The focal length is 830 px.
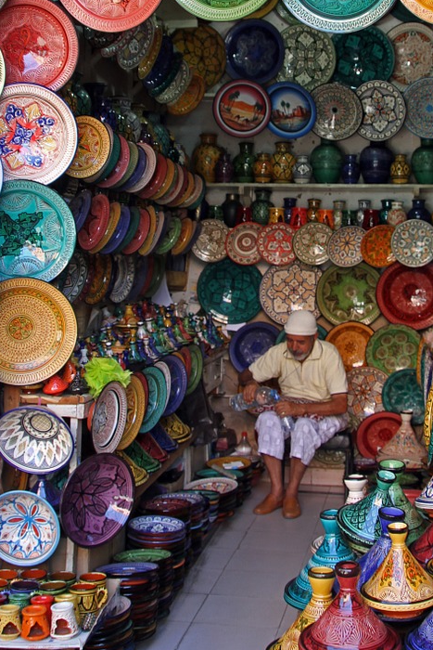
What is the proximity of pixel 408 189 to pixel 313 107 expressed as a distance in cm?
80

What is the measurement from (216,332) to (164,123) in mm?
1369

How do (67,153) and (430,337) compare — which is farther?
(430,337)

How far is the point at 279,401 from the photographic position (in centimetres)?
456

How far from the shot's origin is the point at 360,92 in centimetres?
489

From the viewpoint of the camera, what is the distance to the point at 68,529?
2.99m

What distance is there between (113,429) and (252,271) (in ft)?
7.34

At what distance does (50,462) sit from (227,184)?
2630 mm

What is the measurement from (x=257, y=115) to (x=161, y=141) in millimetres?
761

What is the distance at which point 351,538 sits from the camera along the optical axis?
2457mm

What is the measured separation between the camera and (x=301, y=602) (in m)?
2.33

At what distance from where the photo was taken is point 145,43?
12.2 ft

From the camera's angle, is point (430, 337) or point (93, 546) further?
point (430, 337)

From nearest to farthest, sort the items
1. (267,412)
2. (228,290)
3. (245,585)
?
(245,585) → (267,412) → (228,290)

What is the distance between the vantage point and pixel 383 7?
2.74 m

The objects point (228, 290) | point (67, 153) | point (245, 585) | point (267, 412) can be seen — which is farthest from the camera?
point (228, 290)

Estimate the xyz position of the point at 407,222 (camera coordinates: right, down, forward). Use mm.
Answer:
(1158, -620, 4941)

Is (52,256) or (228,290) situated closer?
(52,256)

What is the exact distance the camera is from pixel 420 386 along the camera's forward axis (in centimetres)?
504

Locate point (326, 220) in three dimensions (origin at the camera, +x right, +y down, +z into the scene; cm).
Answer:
(70, -66, 518)

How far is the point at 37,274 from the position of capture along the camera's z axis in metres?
2.99

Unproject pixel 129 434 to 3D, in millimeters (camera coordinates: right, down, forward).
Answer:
(-355, 440, 3520)

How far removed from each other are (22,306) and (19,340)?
0.38ft
